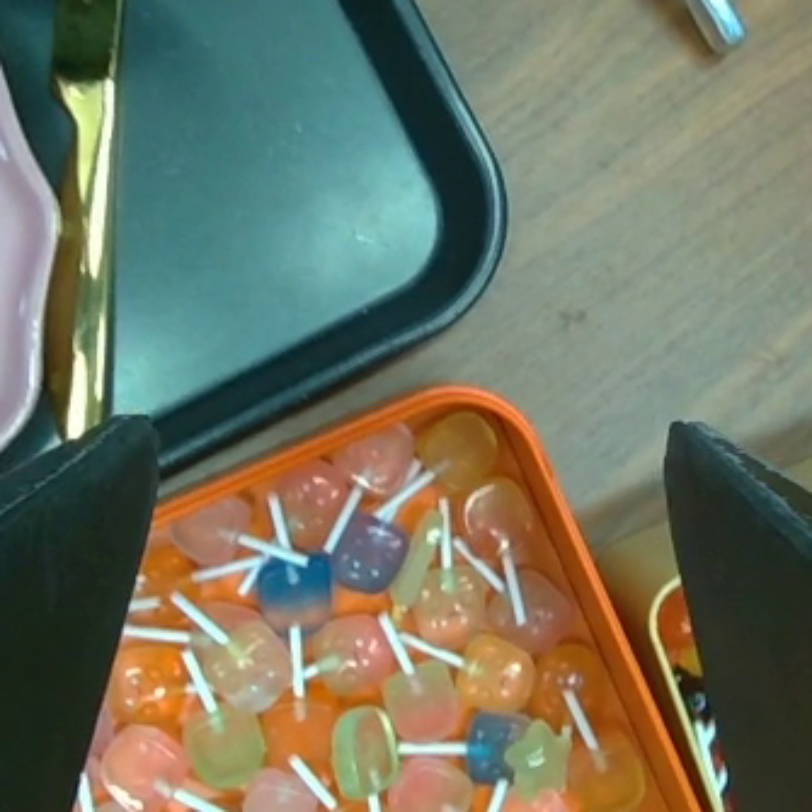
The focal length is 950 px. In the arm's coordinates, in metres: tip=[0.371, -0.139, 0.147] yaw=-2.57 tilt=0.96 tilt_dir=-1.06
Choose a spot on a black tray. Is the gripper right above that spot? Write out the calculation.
Black tray: at (313, 195)
Where the gripper would land: (392, 420)
Gap right in the image ≈ -0.024 m
Gap up in the image ≈ 0.065 m
Image right, in the arm's axes = (cos(yaw), sin(yaw)) = (cos(-2.57), sin(-2.57)) = (-0.841, -0.541)
Image up, in the arm's axes = (-sin(yaw), cos(yaw)) = (0.541, -0.841)
Move = gap right · image right + gap up · image up = -0.024 · (-0.841, -0.541) + 0.065 · (0.541, -0.841) = (0.055, -0.042) m
Target = tip + move = (0.371, -0.139) + (0.055, -0.042) = (0.426, -0.181) m
Distance to move = √(0.055² + (-0.042)²) = 0.069 m
Lined up (within 0.02 m)? 0.069 ≥ 0.02, so no
